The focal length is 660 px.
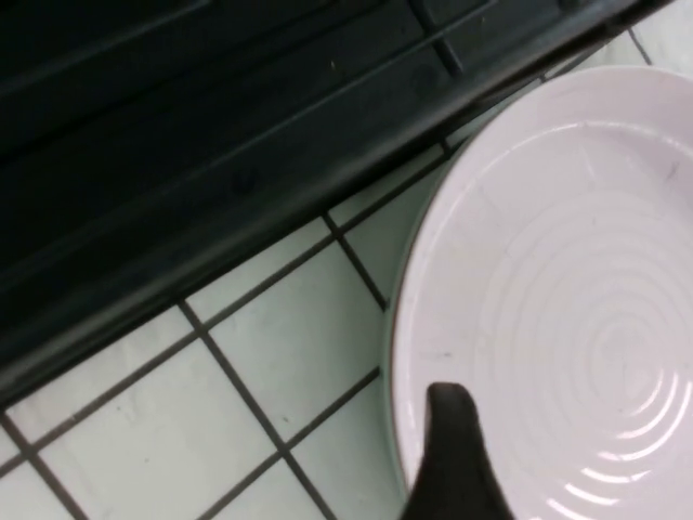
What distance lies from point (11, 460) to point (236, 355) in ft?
0.245

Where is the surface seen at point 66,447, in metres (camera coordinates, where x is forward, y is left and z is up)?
(0.207, 0.088, -0.057)

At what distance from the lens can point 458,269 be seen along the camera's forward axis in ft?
0.808

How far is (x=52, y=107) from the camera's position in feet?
0.656

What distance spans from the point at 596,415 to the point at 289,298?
5.30 inches

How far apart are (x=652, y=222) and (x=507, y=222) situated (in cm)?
8.0

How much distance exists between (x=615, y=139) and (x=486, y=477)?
9.11 inches

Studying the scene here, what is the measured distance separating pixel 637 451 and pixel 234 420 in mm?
168

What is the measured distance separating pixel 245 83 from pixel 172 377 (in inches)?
4.04

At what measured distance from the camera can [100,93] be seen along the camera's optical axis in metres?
0.206

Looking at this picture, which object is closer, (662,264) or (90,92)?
(90,92)

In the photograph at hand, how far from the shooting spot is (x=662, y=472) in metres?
0.279

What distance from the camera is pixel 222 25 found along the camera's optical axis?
226 millimetres

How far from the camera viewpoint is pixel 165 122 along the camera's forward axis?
8.39 inches

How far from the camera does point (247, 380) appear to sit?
23.1 centimetres

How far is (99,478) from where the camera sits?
209 mm

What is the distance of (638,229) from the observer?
0.292 metres

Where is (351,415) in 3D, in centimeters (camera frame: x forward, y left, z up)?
(24.5, -0.1, -5.5)

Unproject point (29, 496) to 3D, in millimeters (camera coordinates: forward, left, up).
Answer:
(202, 97, -70)
